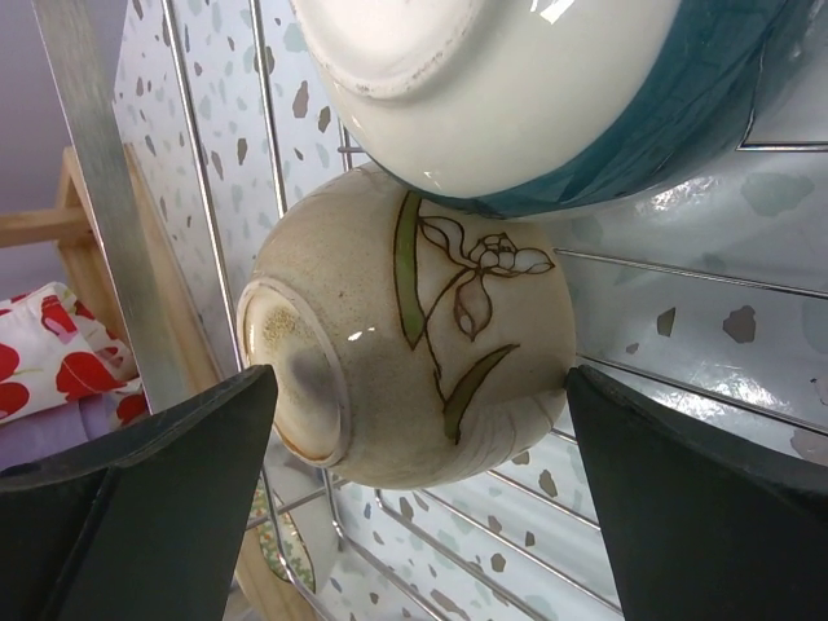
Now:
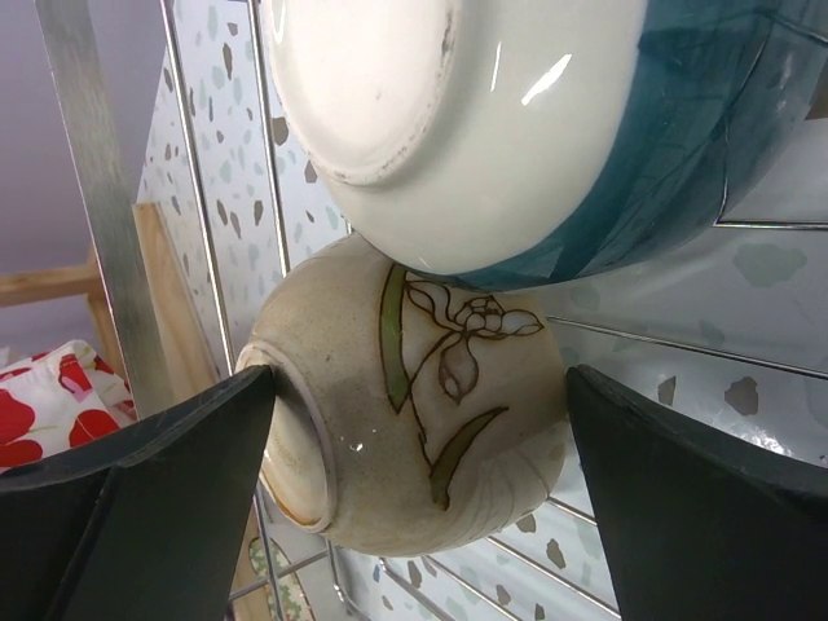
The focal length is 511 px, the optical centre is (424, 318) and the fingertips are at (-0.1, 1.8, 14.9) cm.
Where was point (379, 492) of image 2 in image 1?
[392, 426]
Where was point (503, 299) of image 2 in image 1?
[516, 236]
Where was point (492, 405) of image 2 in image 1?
[504, 342]
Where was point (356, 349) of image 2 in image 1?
[370, 285]
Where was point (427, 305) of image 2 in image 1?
[441, 242]
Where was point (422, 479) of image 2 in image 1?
[435, 414]
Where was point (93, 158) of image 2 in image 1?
[76, 79]
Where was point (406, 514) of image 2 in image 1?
[417, 448]
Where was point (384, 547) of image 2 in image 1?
[389, 480]
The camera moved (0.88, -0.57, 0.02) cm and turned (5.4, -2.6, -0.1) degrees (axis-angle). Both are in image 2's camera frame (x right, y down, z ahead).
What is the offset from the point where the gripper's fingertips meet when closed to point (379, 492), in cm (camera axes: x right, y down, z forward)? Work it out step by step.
Match in image 1: (392, 426)
Lens distortion: small
With the camera's turn undone = (392, 426) rotated by (-5.4, 2.6, 0.1) degrees = (415, 477)
Shift in x = 415 - 379 = 36 px
Pixels from centre = 415 - 424 = -9 px
Depth = (focal length · move right - pixels from centre · move ahead) / shift = (511 · 0.88 - (-9) · 0.02) / 36 = (449.68 - (-0.18)) / 36 = 449.86 / 36 = 12.5 cm
Right of the camera = (x - centre x) · depth / focal length = (379 - 424) · 12.5 / 511 = -1.1 cm
Down from the camera = (y - centre y) · depth / focal length = (492 - 318) · 12.5 / 511 = 4.3 cm
Offset = (right, down, depth) - fingertips = (-1.1, 4.3, 12.5) - (-0.1, 1.8, 14.9) = (-1.0, 2.5, -2.4) cm
Between the fingers? maybe
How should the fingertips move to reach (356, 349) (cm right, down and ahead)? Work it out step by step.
Match in image 1: (370, 285)
Lens distortion: small
With the camera's turn undone = (370, 285) rotated by (-5.4, 2.6, 0.1) degrees = (393, 333)
Shift in x = 393 - 356 = 37 px
Pixels from centre = 393 - 424 = -31 px
Depth = (focal length · move right - pixels from centre · move ahead) / shift = (511 · 0.88 - (-31) · 0.02) / 37 = (449.68 - (-0.62)) / 37 = 450.3 / 37 = 12.2 cm
Right of the camera = (x - centre x) · depth / focal length = (356 - 424) · 12.2 / 511 = -1.6 cm
Down from the camera = (y - centre y) · depth / focal length = (349 - 318) · 12.2 / 511 = 0.7 cm
Offset = (right, down, depth) - fingertips = (-1.6, 0.7, 12.2) - (-0.1, 1.8, 14.9) = (-1.5, -1.1, -2.7) cm
Between the fingers? no
